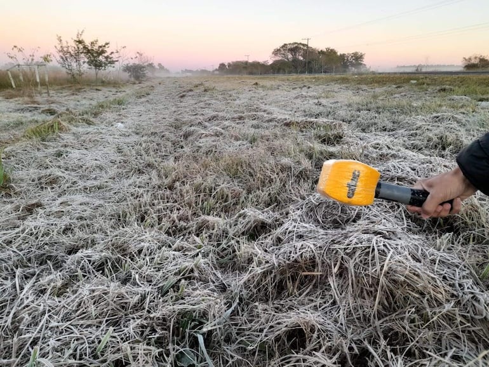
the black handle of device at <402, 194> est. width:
0.028 m.
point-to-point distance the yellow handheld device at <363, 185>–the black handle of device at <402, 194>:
0.079 m.
